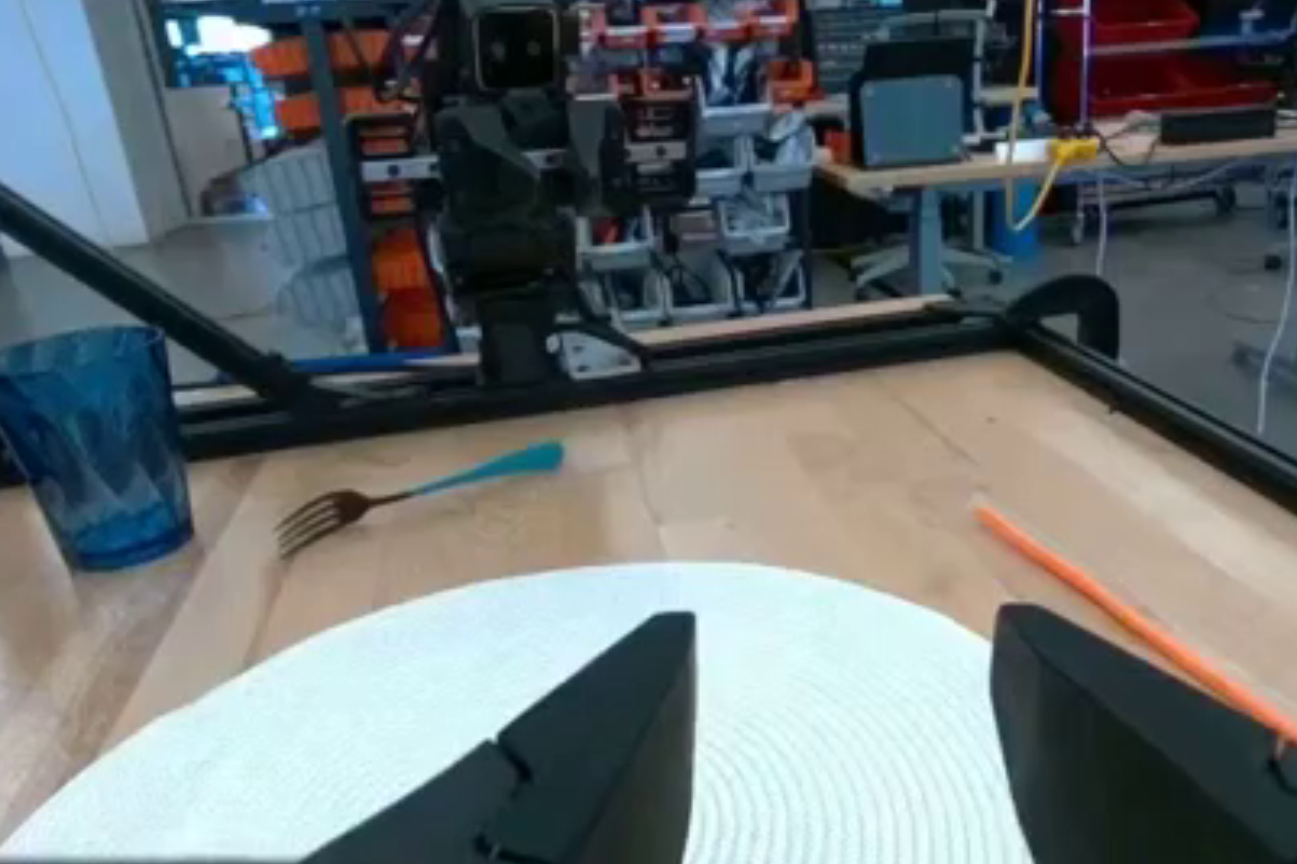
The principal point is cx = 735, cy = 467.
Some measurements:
Where in 3D space is the blue cup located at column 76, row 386, relative to the camera? Use the camera axes x right, y up, z forward and give the answer in cm. -> (-32.9, 4.0, 51.4)
how far is the teal handle from the camera along each axis (x right, y up, z forward)? give three numbers in cm. -> (-12.5, 0.4, 63.9)
